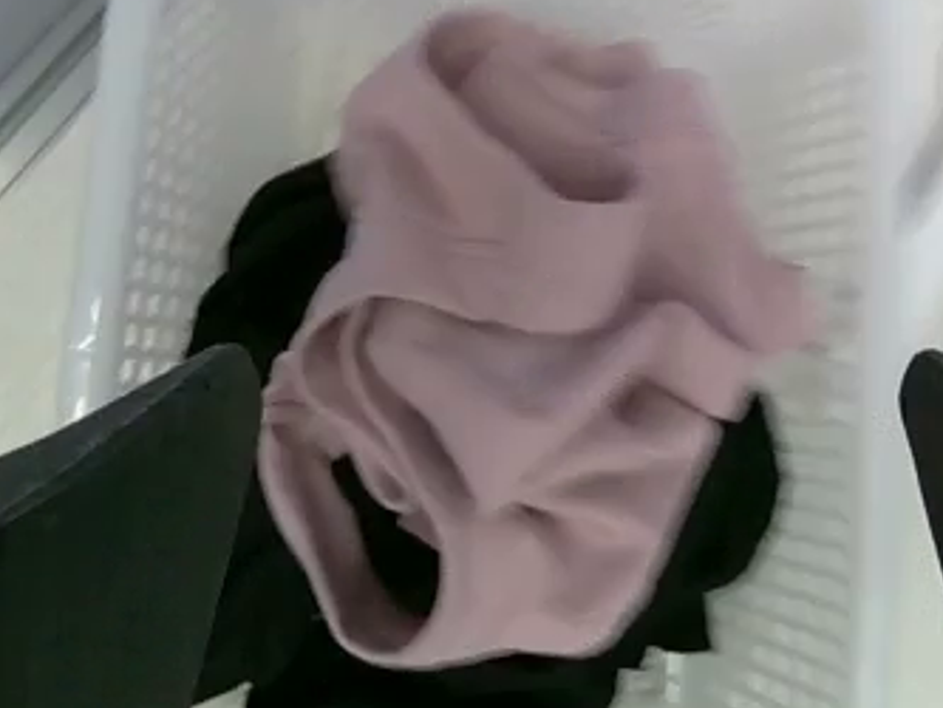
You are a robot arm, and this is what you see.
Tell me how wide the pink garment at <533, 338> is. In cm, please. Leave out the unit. 13.7
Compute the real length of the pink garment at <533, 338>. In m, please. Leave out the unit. 0.214
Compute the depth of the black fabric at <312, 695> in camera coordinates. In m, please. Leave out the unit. 0.384
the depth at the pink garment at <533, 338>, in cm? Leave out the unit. 32.5
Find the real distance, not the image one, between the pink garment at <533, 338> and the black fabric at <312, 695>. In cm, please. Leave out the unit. 16.5
